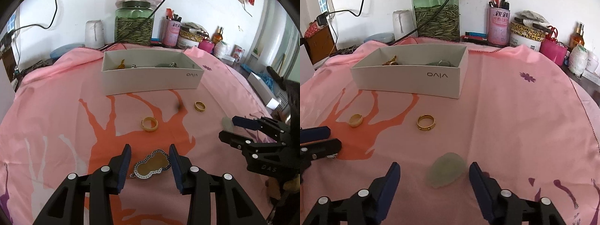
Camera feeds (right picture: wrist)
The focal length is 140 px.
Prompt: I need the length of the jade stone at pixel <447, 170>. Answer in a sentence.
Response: The real-world length of the jade stone at pixel <447, 170> comes to approximately 4.0 centimetres.

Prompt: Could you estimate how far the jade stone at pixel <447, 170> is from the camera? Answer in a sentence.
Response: As far as I can tell, the jade stone at pixel <447, 170> is 12.7 centimetres from the camera.

